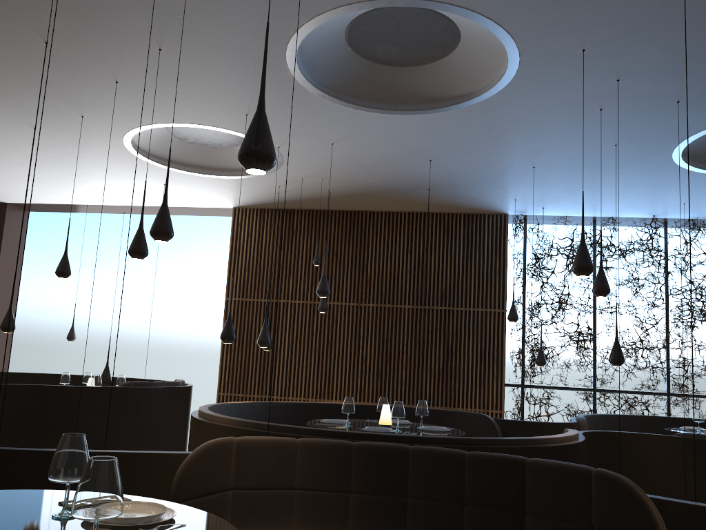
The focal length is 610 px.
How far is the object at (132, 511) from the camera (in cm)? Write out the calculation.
Edges: (99, 523), (174, 511)
Actual size ≈ 28.3 cm
Size in pixels = √((174 − 99)² + (523 − 511)²) = 76 px
Depth = focal length × actual size / size in pixels = 610 × 28.3 / 76 = 227.1 cm
